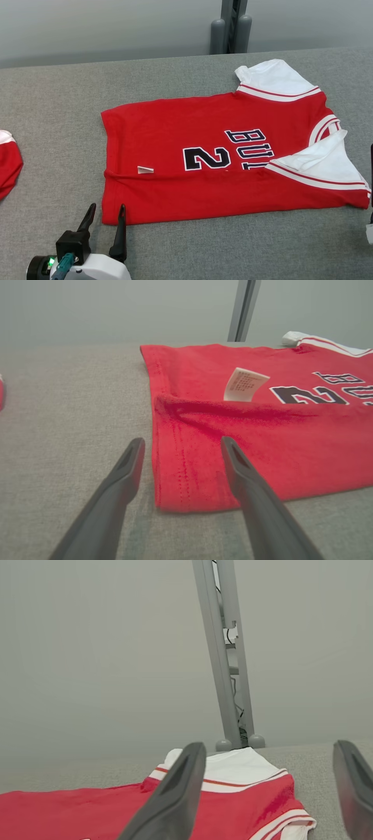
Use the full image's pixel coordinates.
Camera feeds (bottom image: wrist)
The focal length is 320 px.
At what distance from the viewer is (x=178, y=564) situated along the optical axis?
0.629m

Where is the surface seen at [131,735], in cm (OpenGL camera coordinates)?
(-12.2, -8.0, -78.4)

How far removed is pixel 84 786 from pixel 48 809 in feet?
0.189

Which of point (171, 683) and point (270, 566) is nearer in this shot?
point (270, 566)

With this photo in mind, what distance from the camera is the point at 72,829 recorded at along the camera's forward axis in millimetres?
330

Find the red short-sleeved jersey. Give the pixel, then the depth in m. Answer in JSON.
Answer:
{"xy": [14, 826], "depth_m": 0.351}

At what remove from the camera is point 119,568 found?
653mm

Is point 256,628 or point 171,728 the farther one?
point 171,728

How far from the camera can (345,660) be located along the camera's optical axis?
0.628 meters

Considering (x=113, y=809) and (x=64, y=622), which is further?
(x=64, y=622)

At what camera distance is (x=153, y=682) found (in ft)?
2.386

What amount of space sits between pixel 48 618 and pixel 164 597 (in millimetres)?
241

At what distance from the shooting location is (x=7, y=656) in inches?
30.02

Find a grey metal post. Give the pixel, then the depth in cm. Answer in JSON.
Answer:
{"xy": [214, 627], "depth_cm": 66.2}

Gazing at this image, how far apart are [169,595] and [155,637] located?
0.090 meters

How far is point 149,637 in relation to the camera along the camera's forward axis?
2.273 feet

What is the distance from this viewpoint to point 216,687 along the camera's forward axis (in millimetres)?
708

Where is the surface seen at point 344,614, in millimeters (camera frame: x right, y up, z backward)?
(316, 176, -593)

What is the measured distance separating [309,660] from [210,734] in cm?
28.1
